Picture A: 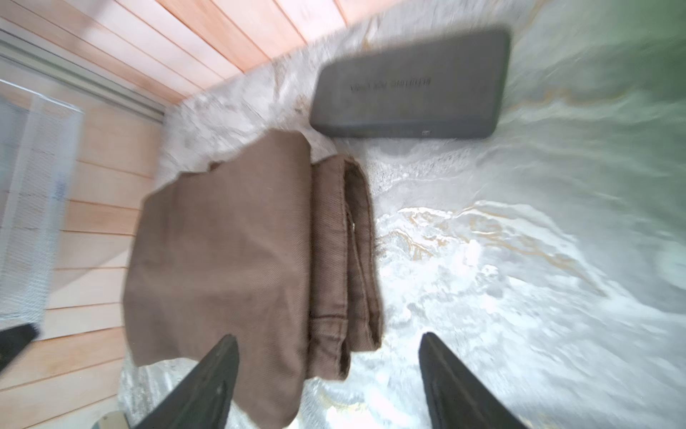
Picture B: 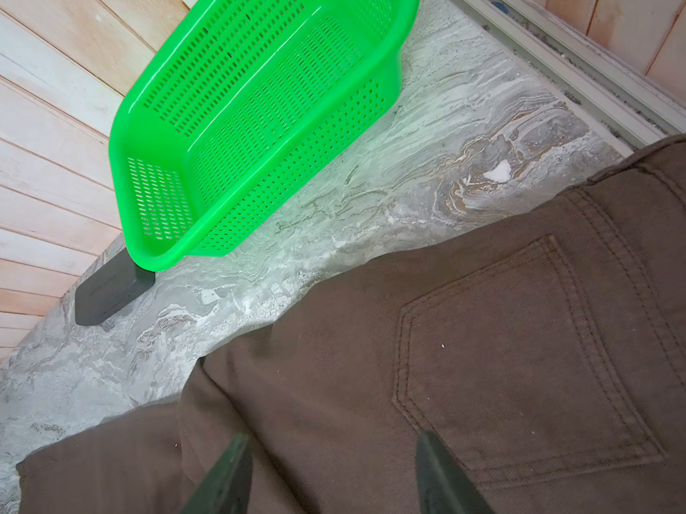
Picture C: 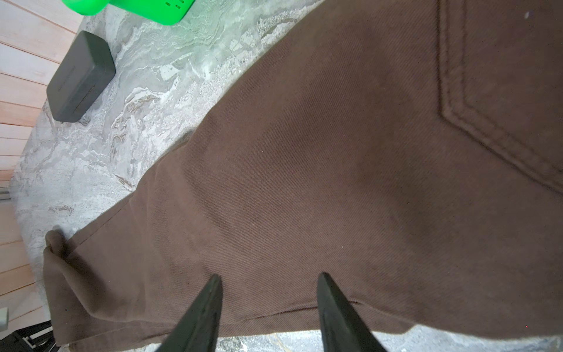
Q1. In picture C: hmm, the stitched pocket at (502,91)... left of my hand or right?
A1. right

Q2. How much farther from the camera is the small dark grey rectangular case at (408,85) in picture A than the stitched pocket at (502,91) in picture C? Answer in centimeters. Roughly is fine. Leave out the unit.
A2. 10

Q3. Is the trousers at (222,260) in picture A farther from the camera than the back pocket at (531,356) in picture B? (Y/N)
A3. Y

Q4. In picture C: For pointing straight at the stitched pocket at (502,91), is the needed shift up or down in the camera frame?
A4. up

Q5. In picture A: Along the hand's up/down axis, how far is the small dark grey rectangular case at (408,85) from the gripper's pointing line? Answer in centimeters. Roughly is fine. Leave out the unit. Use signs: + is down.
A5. -8

